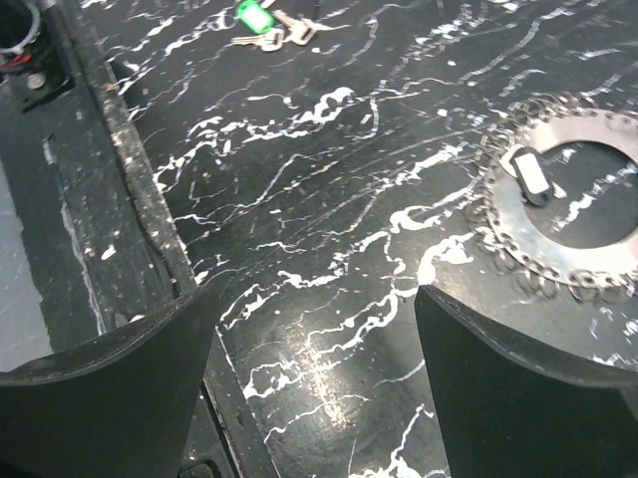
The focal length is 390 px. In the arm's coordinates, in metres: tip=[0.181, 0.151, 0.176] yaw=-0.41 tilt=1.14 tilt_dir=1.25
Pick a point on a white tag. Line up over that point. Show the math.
White tag: pixel (528, 174)
Spot straight below the gripper: (357, 324)
Error right in the image ~ 0.136 m
Error up in the image ~ 0.110 m
Image right, in the arm's axes = (cos(yaw), sin(yaw)) = (cos(-0.41), sin(-0.41)) = (0.917, -0.399)
Image up, in the arm's axes = (-sin(yaw), cos(yaw)) = (0.399, 0.917)
Move = error right * image right + error up * image up = 0.136 * (0.917, -0.399) + 0.110 * (0.399, 0.917) = (0.169, 0.047) m
Target = tip + move = (0.181, 0.151) + (0.169, 0.047) = (0.350, 0.198) m
Distance to move = sqrt(0.169**2 + 0.047**2) = 0.175 m
Lined up to begin with (within 0.02 m)? 0.175 >= 0.02, so no
